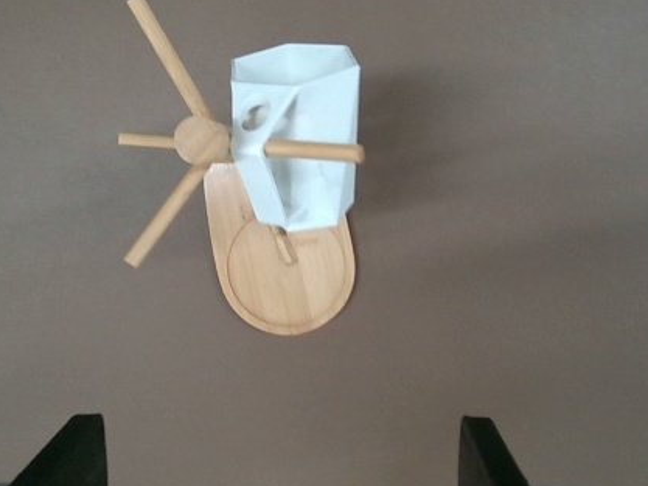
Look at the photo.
| TCP to the cup along tool axis | 183 millimeters |
